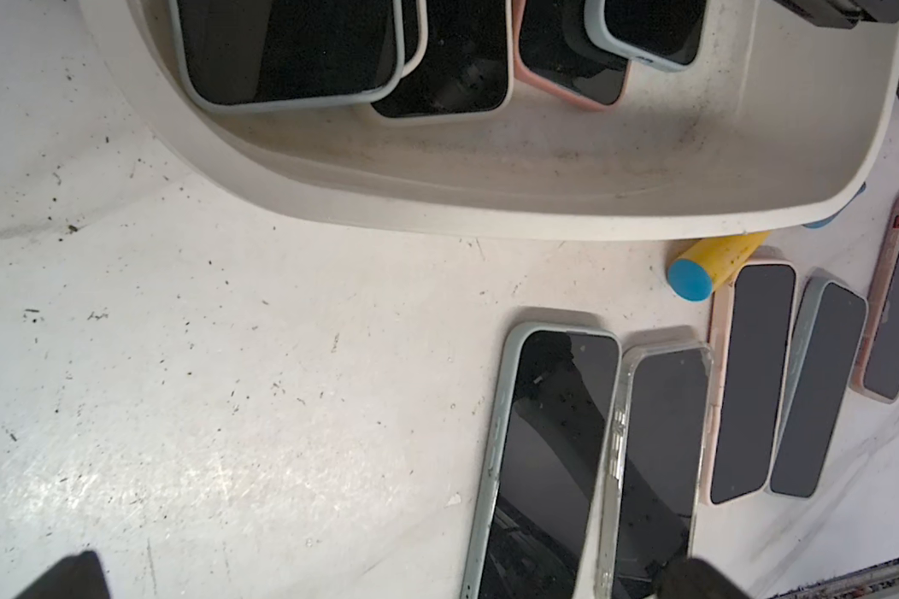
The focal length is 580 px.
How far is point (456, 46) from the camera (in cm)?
24.0
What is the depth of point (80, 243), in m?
0.195
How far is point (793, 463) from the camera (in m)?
0.423
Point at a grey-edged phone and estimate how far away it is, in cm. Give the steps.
Position in the image: (832, 308)
Edges: (783, 494), (840, 283)
Size in pixels = √((840 − 783)² + (494 − 283)²) = 219 px
Real size ≈ 15.0 cm
Depth = focal length × real size / size in pixels = 580 × 15.0 / 219 = 39.7 cm
